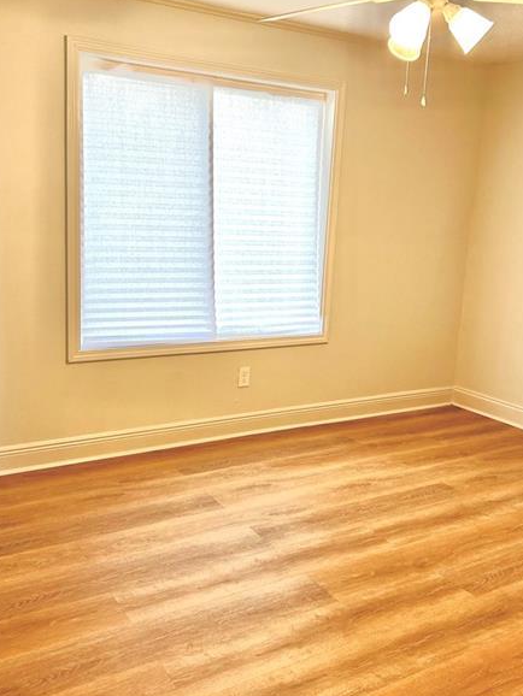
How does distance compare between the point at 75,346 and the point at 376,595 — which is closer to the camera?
the point at 376,595

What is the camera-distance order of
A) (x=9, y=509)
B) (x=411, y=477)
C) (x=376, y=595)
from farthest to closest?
(x=411, y=477)
(x=9, y=509)
(x=376, y=595)

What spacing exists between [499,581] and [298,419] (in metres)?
1.89

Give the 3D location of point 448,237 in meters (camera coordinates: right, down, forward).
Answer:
(1.33, -0.78, 4.71)

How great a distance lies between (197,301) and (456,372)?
2.25m

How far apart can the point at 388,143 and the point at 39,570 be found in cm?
323

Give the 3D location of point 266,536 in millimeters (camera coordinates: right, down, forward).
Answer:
(24, 815, 2880)

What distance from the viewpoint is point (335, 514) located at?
10.2 ft

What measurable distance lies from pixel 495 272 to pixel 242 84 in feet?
7.23

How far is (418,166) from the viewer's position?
4.43 meters

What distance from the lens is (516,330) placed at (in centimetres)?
453

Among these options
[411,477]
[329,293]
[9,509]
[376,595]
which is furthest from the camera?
[329,293]

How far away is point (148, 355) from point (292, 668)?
2.00m

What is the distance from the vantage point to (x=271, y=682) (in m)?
2.00

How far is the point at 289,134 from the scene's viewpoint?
155 inches

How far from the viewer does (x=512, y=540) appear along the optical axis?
293cm

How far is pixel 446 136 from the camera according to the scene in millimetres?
4496

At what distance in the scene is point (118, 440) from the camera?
3.67 meters

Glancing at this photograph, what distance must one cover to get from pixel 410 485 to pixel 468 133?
2569 millimetres

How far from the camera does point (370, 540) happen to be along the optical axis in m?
2.88

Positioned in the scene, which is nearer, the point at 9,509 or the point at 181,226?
the point at 9,509

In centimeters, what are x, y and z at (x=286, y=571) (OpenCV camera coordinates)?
(10, 88, 261)

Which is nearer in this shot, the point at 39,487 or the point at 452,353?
the point at 39,487
